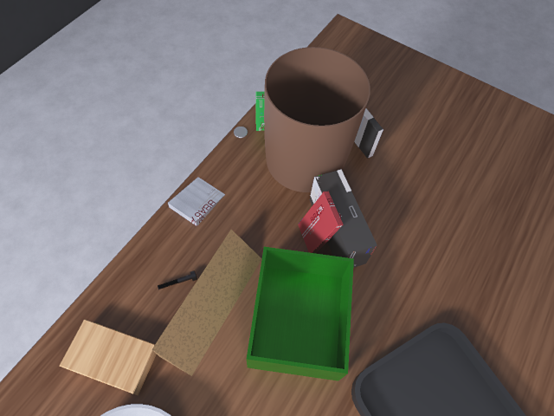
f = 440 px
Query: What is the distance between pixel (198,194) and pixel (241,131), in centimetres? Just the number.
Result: 11
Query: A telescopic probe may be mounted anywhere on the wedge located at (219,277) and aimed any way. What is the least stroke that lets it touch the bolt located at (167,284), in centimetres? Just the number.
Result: 1
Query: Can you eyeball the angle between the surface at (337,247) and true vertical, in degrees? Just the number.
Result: 0
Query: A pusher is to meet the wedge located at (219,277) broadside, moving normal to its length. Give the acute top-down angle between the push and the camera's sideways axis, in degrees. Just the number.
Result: 24
